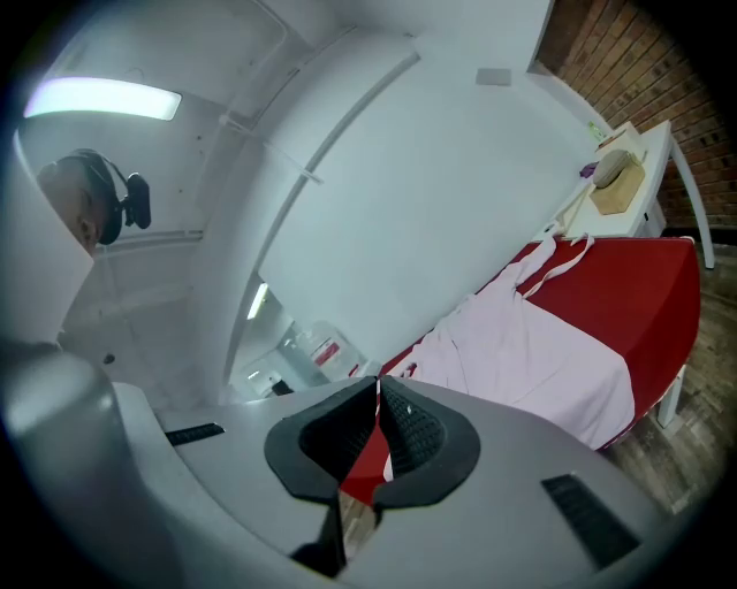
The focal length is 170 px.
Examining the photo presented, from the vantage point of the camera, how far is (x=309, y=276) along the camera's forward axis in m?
1.257

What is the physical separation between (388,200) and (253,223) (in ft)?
3.952

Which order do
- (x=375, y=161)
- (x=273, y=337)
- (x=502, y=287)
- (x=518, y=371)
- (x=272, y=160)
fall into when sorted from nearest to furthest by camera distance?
(x=518, y=371)
(x=502, y=287)
(x=375, y=161)
(x=272, y=160)
(x=273, y=337)

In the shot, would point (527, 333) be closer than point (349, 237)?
Yes

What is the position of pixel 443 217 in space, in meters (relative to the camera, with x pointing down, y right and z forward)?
(-0.411, 0.367, 0.872)

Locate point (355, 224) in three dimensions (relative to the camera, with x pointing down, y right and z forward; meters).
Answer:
(-0.431, -0.136, 1.050)

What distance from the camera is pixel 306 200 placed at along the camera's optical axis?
1129 mm

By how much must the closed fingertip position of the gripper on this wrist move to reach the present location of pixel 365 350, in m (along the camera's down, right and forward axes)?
(0.368, -0.075, 1.120)

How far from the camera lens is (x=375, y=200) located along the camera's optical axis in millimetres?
974

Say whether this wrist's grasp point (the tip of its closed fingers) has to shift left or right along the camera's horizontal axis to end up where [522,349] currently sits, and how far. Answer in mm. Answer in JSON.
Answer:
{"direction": "right", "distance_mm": 354}

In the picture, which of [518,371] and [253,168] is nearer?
[518,371]

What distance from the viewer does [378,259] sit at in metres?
1.047

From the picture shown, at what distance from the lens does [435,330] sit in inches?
34.79

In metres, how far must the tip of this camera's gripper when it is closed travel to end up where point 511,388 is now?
0.367

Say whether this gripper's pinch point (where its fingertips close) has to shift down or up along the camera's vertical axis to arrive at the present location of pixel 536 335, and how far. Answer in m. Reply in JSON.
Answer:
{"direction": "down", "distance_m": 0.048}

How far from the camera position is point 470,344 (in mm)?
532

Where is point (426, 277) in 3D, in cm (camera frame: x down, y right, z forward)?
(-8.7, 28.7, 97.4)

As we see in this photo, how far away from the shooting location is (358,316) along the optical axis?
1.183 m

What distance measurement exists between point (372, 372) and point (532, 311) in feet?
3.186

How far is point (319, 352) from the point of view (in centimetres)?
103.9

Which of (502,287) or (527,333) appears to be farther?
(502,287)

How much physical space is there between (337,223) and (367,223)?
21.5cm

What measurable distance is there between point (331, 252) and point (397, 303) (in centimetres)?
56.7

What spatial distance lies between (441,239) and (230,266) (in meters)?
2.025

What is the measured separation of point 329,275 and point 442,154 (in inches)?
40.96

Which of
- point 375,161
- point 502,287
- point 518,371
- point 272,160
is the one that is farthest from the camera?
point 272,160

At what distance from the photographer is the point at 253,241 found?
132.1cm
